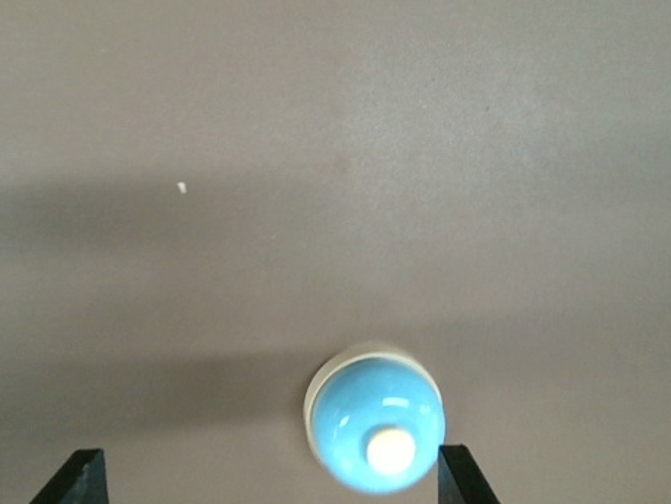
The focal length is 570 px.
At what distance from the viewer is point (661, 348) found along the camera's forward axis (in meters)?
0.28

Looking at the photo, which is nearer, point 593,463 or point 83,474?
point 83,474

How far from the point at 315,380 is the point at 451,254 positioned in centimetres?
8.6

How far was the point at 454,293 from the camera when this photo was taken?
0.876ft

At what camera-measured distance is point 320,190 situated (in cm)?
25.2

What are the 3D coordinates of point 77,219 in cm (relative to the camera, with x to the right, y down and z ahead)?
(-11.3, -1.4, 24.1)

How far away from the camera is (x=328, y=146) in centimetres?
25.0

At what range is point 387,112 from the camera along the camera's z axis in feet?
0.82

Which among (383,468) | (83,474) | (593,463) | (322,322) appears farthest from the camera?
(593,463)

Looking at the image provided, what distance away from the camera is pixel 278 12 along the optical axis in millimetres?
240

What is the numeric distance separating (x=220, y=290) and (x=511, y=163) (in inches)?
5.70

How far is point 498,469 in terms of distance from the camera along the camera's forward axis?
0.927 ft

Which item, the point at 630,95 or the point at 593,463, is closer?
the point at 630,95

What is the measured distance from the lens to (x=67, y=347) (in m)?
0.25

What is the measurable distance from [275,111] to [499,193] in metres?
0.11

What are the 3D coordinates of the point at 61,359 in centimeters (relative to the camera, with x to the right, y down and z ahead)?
(-12.4, 4.8, 24.8)

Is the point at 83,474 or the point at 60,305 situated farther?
the point at 60,305

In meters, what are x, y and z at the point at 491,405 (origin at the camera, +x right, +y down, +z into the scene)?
(0.075, 0.075, 0.277)

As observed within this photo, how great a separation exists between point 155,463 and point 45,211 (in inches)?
4.96

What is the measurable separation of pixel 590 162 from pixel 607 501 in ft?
0.57

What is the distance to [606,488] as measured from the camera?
0.956 ft

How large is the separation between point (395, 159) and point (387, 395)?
10.3cm

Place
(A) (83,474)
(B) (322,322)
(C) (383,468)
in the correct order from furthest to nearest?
1. (B) (322,322)
2. (C) (383,468)
3. (A) (83,474)
